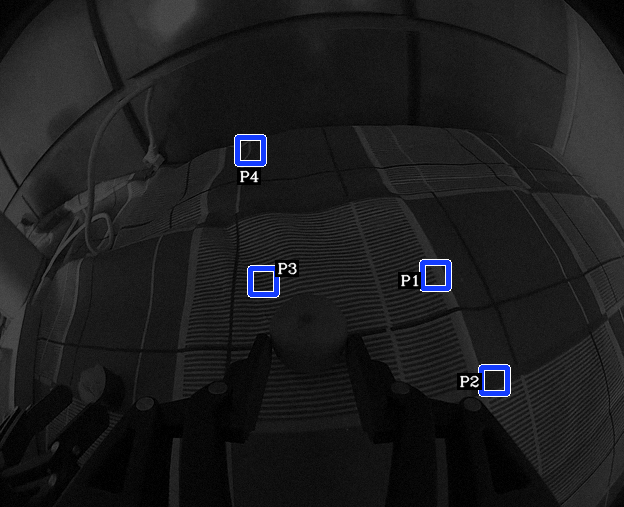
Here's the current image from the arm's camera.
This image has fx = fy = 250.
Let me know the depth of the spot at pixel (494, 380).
9.5 cm.
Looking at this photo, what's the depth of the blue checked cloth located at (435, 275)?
Depth: 14.3 cm.
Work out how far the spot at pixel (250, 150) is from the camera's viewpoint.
Close to 27.3 cm.
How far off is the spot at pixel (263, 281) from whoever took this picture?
Maybe 16.4 cm.
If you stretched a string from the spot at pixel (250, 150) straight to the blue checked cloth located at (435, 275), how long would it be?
I'd say 24.2 cm.
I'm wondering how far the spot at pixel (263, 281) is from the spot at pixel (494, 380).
I get 15.8 cm.
